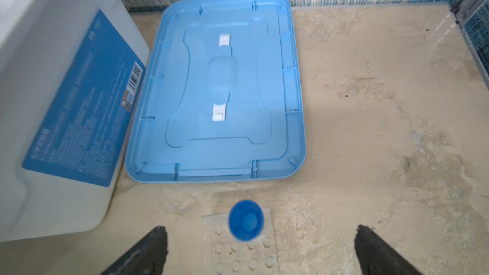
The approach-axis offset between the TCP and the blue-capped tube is 0.10 meters.
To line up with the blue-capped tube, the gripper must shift left.
